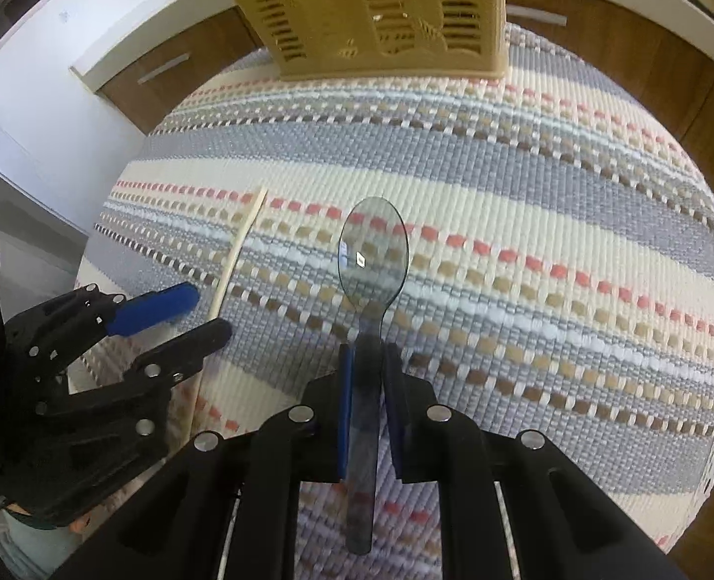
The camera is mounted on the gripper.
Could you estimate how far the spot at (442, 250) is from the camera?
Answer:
135 mm
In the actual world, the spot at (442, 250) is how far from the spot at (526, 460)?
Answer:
98 mm
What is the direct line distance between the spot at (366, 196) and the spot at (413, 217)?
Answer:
28 mm
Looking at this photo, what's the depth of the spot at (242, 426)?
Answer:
139 mm
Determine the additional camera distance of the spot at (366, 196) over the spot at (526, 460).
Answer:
96 mm
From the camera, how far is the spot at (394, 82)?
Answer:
176 mm
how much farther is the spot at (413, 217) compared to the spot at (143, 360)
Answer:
35 mm
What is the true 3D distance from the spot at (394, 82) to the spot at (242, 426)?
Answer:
235 mm
